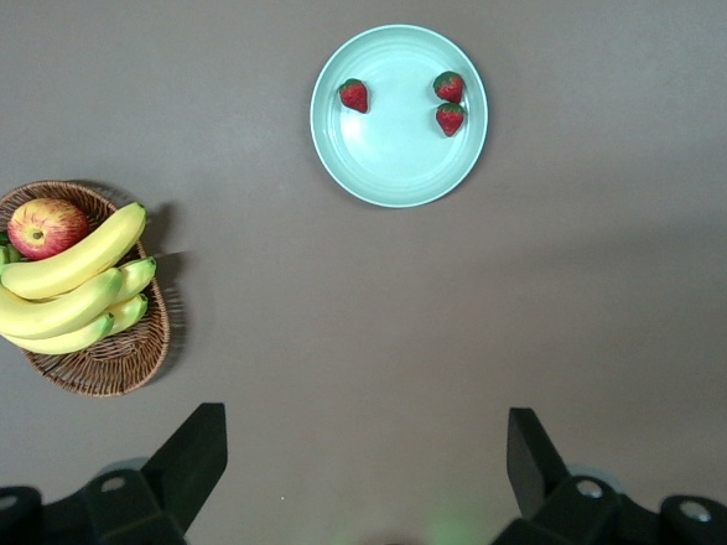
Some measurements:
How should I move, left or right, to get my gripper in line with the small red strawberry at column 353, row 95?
left
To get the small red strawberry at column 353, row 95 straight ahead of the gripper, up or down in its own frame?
up
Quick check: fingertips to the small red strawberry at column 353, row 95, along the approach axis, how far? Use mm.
382 mm
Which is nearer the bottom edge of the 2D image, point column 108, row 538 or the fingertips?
point column 108, row 538
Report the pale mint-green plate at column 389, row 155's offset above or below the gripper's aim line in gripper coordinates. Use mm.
141 mm up
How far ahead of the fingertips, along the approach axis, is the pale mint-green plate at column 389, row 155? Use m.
0.413 m
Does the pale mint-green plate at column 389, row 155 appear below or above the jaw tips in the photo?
above
